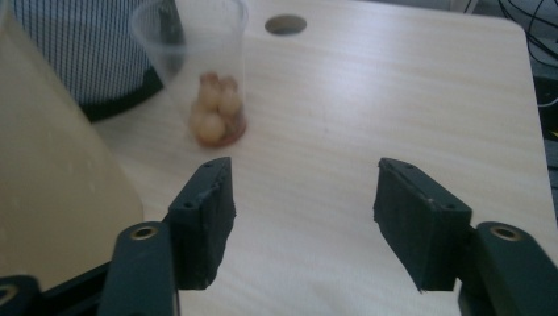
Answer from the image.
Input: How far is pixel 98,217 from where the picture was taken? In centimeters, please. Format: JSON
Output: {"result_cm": 14.6}
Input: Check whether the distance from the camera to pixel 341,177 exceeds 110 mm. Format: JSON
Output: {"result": true}
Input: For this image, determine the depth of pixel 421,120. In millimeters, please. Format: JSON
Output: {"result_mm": 237}
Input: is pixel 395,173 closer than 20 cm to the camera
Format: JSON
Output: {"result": true}
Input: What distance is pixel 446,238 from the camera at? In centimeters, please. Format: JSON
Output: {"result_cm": 6.7}
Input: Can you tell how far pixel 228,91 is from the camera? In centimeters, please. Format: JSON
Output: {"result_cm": 19.8}
